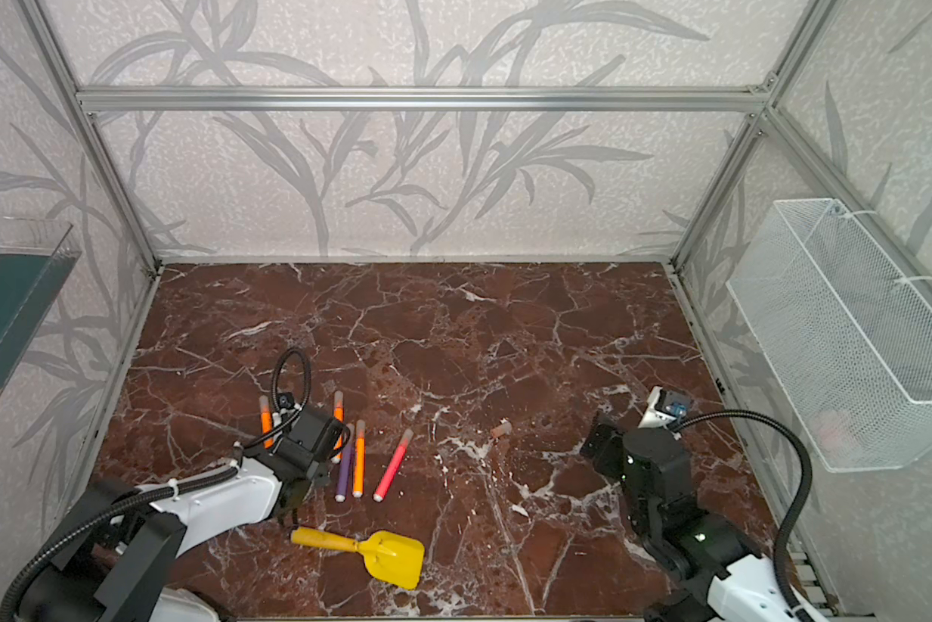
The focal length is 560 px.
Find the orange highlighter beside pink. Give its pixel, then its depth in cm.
(360, 447), 94.5 cm
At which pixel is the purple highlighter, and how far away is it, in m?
(347, 461), 0.926 m
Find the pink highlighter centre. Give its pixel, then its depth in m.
(385, 485), 0.908 m
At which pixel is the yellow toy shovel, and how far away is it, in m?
(392, 558), 0.824 m
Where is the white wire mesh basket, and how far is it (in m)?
(877, 373), 0.634 m
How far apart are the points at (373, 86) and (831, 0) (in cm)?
70.5
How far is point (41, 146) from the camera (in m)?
0.903
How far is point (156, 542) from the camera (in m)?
0.446
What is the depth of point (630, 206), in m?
1.182
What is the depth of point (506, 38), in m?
0.913
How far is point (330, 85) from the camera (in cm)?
96.8
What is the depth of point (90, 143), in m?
1.006
